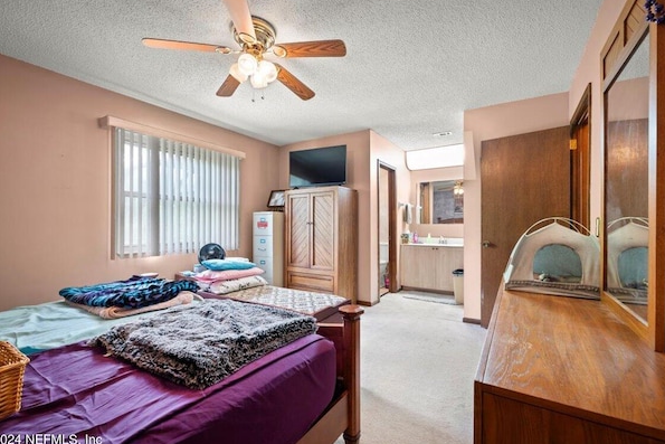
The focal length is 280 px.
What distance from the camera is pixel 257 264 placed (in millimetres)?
4291

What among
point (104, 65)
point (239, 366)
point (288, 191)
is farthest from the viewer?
point (288, 191)

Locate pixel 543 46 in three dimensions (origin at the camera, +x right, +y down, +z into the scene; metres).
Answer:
(1.64, -1.36, 2.16)

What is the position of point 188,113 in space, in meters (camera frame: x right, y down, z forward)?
(-1.78, -1.34, 3.53)

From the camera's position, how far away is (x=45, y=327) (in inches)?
62.2

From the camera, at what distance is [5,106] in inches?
91.9

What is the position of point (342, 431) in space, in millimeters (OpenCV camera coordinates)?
(51, 1049, 1419)

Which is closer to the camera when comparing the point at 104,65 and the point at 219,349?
the point at 219,349

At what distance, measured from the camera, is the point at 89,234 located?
278 cm

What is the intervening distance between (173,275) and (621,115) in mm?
4027

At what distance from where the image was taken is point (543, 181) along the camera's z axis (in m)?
2.64

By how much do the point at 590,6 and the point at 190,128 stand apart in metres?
3.92

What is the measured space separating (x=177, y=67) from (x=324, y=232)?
2.44m

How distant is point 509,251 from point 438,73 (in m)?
1.88

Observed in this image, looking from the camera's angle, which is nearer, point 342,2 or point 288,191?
point 342,2

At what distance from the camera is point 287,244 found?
4.34 meters

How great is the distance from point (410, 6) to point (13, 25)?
8.80 ft

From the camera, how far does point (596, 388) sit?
2.07 ft

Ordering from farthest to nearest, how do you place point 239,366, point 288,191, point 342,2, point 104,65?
point 288,191
point 104,65
point 342,2
point 239,366

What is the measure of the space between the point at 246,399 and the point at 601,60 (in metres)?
2.35

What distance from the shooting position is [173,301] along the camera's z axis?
1.99 m

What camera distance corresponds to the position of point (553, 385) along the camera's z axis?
0.65 m
